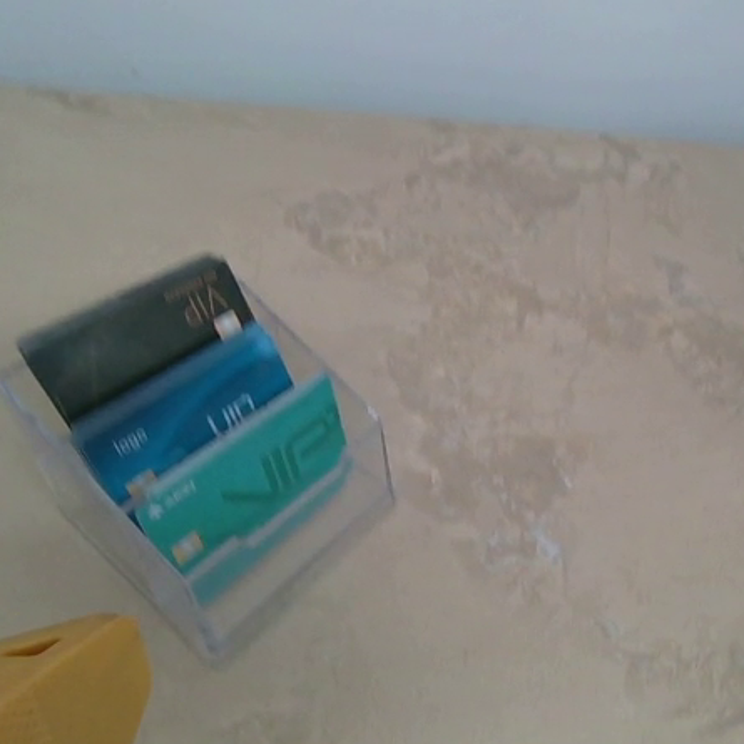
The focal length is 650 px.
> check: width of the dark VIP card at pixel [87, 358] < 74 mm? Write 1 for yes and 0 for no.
1
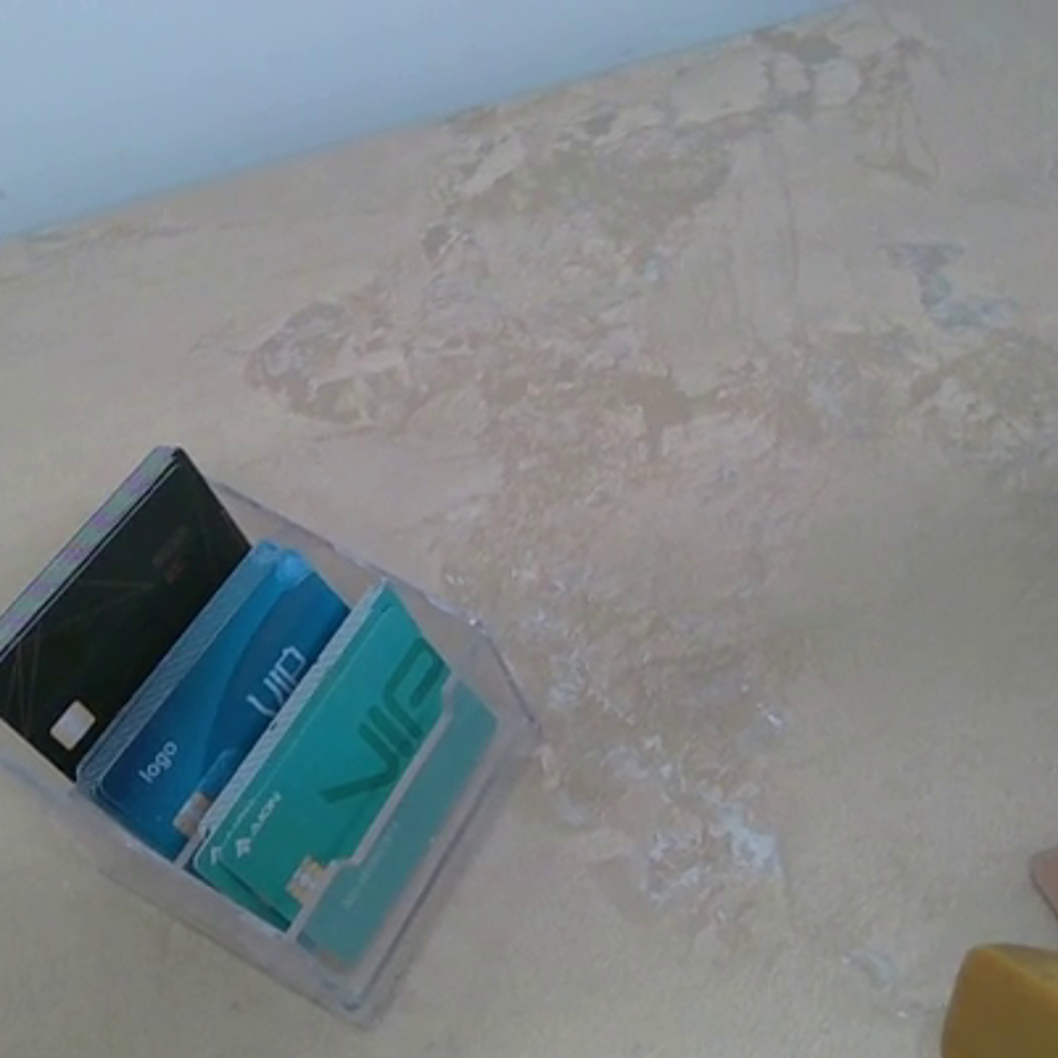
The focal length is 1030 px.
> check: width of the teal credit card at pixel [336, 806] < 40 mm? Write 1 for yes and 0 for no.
0
